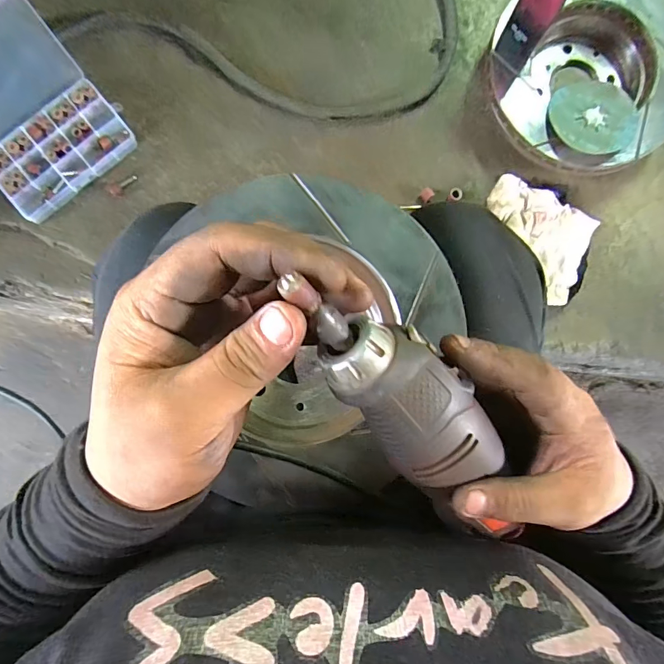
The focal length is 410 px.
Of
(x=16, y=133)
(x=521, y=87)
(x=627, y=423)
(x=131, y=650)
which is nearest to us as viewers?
(x=131, y=650)

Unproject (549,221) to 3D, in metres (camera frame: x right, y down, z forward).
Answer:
(0.284, -0.138, 0.577)

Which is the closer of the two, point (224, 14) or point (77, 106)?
point (77, 106)

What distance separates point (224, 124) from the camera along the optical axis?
58.7 cm

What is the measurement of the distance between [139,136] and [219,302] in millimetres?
520

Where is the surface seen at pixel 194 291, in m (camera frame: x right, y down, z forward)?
(-0.045, -0.011, 0.134)

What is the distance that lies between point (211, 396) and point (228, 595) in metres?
0.083

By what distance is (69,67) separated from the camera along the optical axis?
0.551 meters

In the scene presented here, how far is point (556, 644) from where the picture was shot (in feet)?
0.460

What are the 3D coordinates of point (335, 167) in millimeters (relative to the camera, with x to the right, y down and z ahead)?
(2, -215, 595)

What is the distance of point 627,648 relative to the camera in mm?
146

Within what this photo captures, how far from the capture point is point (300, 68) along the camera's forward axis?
23.72 inches

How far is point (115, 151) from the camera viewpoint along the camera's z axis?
0.552m

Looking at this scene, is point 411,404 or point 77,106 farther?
point 77,106

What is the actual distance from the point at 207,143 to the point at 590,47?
52.5 cm

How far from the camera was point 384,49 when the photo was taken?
0.611 metres

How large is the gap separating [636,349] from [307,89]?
56.8cm

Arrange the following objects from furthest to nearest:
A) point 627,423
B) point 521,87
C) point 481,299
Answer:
point 627,423, point 521,87, point 481,299

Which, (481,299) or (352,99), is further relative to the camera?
(352,99)

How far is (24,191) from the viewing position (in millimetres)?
534

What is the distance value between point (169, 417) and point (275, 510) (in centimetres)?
19.6

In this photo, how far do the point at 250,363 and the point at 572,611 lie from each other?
0.531 ft

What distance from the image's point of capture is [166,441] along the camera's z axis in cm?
12.4
